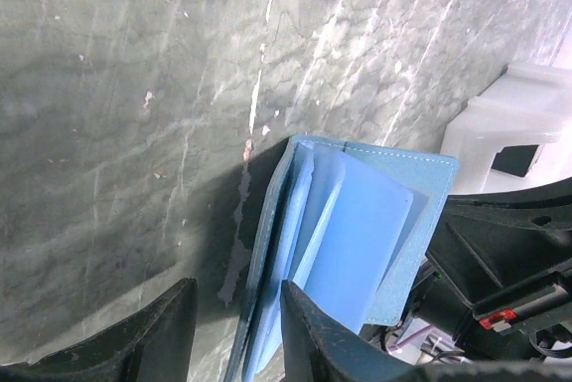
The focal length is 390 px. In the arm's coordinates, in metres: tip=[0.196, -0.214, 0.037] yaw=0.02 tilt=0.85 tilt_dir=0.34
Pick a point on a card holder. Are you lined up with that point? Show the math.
Card holder: pixel (363, 239)
Going straight down, the gripper lands at: (256, 290)
Gap right in the picture ≈ 0.045 m
Gap up in the picture ≈ 0.009 m
Picture right, in the arm's axes = (cos(yaw), sin(yaw)) = (cos(0.02), sin(0.02)) = (1.000, 0.020)
Picture up, in the arm's axes = (-sin(yaw), cos(yaw)) = (-0.020, 1.000)
Move = gap right × picture right + gap up × picture up = 0.045 × (1.000, 0.020) + 0.009 × (-0.020, 1.000) = (0.045, 0.010) m
Goal = tip + move = (0.196, -0.214) + (0.045, 0.010) = (0.241, -0.204) m
Length of the move = √(0.045² + 0.010²) = 0.046 m
Lined up (within 0.02 m)? 0.046 ≥ 0.02, so no
